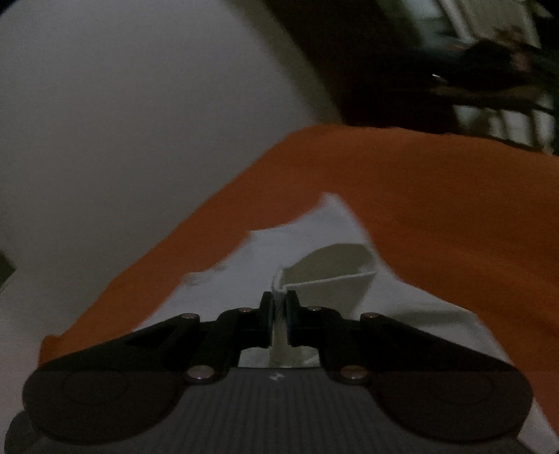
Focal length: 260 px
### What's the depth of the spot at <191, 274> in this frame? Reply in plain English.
Roughly 49.5 centimeters.

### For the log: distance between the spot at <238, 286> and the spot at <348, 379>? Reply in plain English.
About 34.6 centimeters.

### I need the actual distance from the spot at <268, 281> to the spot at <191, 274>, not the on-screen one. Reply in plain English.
Close to 21.1 centimeters.

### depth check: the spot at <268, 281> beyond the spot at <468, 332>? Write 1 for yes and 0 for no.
1

